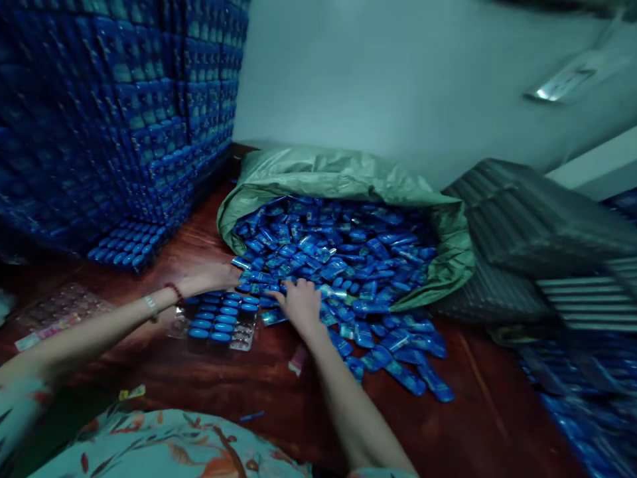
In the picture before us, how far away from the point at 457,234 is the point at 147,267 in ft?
2.30

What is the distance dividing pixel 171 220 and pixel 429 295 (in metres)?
0.65

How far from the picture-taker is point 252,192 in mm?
455

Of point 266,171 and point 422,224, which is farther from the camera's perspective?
point 422,224

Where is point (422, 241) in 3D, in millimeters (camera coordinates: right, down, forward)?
(242, 7, 649)

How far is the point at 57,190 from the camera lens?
0.757 feet

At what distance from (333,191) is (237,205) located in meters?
0.22

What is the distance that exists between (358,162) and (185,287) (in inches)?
23.48

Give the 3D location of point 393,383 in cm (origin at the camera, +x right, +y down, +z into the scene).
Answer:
(13.3, 37.7, 48.9)

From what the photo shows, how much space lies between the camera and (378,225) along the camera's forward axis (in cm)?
60.8

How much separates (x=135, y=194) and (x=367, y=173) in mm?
580

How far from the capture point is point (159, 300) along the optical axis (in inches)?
9.79

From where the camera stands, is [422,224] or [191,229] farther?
[422,224]

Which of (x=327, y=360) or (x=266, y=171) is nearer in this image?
(x=327, y=360)

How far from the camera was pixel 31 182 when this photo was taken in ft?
0.62

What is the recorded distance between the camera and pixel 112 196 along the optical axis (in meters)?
0.37

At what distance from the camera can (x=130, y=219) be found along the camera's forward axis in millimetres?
429

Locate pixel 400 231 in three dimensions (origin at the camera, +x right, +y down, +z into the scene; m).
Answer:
(0.185, -0.025, 0.616)

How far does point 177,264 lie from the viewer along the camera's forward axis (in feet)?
1.49

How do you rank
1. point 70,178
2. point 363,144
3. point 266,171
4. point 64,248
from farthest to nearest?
1. point 363,144
2. point 266,171
3. point 64,248
4. point 70,178

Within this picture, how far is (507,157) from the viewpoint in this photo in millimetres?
981

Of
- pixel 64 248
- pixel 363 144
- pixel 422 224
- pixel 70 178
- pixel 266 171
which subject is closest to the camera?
pixel 70 178

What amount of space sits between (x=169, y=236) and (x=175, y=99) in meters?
0.40
